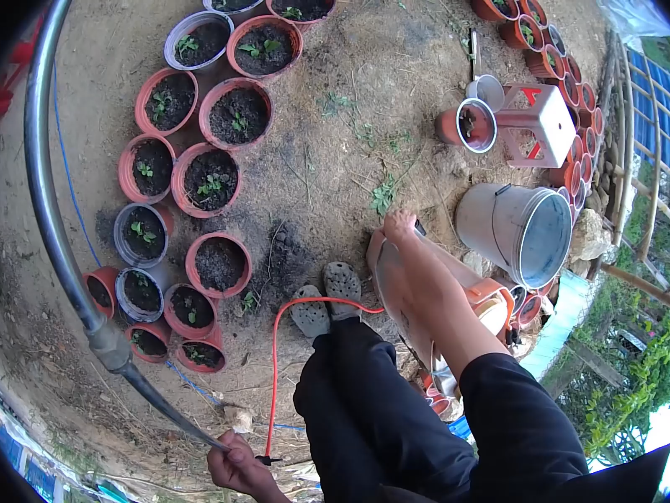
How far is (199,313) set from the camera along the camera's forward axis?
0.654 metres

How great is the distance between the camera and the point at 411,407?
35.2 centimetres

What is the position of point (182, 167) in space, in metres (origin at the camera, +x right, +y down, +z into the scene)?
(-0.369, -0.204, 0.521)

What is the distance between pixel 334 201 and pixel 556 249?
0.777 meters

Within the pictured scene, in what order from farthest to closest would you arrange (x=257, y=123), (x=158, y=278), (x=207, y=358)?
(x=207, y=358), (x=158, y=278), (x=257, y=123)

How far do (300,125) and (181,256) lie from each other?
0.529m

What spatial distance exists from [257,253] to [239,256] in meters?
0.090

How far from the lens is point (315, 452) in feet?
1.182

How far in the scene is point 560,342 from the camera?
4.183ft

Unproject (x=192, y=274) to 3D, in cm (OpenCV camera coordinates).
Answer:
(-37.0, 5.6, 59.5)

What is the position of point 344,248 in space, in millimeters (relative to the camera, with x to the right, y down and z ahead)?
(29, -10, 819)

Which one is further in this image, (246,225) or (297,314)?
(297,314)

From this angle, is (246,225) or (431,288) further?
(246,225)

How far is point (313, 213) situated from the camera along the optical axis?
76.6 centimetres

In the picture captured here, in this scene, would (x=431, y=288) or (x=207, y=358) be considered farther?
(x=207, y=358)

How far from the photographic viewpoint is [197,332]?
2.078 ft

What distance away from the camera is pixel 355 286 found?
0.824 metres

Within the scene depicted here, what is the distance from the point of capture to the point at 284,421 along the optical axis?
1084mm

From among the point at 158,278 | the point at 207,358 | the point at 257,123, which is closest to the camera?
the point at 257,123

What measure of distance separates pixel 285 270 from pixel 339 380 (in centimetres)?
45.2

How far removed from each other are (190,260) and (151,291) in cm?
18.3

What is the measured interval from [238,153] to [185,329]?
51.9 cm

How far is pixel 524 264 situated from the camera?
743mm
